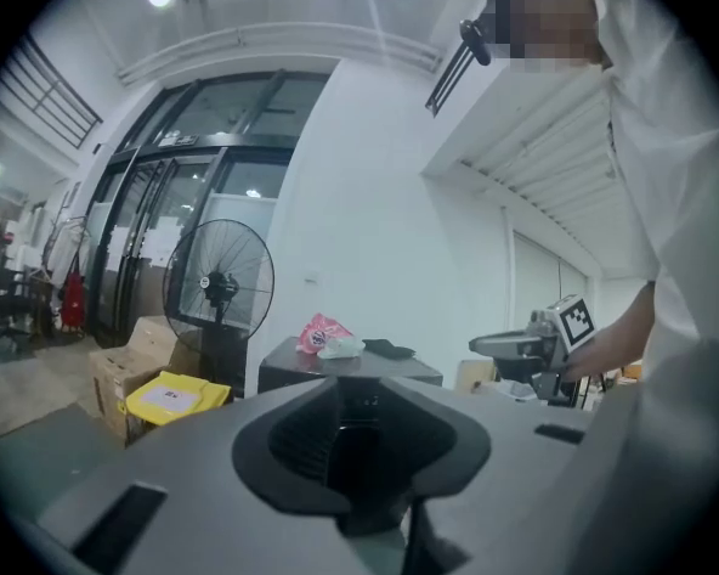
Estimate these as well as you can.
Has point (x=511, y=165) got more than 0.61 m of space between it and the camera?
yep

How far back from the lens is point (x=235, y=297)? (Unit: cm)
approx. 117 cm

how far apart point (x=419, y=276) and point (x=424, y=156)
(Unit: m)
approx. 1.17 m

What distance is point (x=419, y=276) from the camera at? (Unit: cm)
approx. 146 cm

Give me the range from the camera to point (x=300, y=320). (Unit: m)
approx. 1.26 m

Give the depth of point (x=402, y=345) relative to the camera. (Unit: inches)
approx. 54 in

